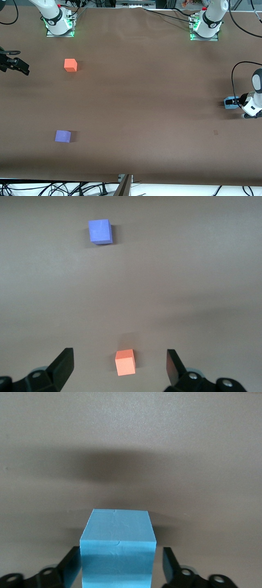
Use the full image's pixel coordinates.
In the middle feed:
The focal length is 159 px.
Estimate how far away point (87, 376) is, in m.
0.615
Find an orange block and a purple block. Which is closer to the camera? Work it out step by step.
Orange block: at (125, 362), depth ≈ 54.3 cm
Purple block: at (100, 231), depth ≈ 47.1 cm
Comparison: 47.1 < 54.3
Closer: purple block
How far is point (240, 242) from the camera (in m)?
0.530
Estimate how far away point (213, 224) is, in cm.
52.1
